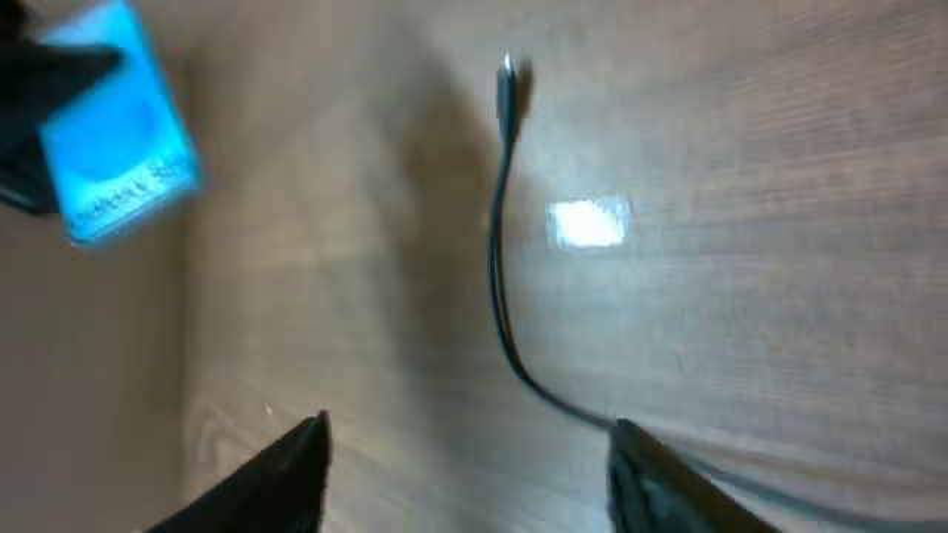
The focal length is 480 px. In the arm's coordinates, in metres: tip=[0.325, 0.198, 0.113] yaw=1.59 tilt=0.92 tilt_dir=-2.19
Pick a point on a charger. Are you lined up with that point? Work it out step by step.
Charger: pixel (507, 104)
Where the gripper would land if lowered vertically: (708, 375)
Gap right in the picture ≈ -0.098 m
Gap up in the picture ≈ 0.131 m
Picture right, in the arm's axes = (cos(yaw), sin(yaw)) = (cos(1.59), sin(1.59)) = (-0.019, 1.000)
Picture up, in the arm's axes = (-sin(yaw), cos(yaw)) = (-1.000, -0.019)
Move = gap right · picture right + gap up · picture up = -0.098 · (-0.019, 1.000) + 0.131 · (-1.000, -0.019) = (-0.129, -0.100) m
Goal = tip + move = (0.325, 0.198) + (-0.129, -0.100) = (0.196, 0.098) m
Length of the move = √((-0.129)² + (-0.100)²) = 0.163 m
Lined up (within 0.02 m)? 0.163 ≥ 0.02, so no
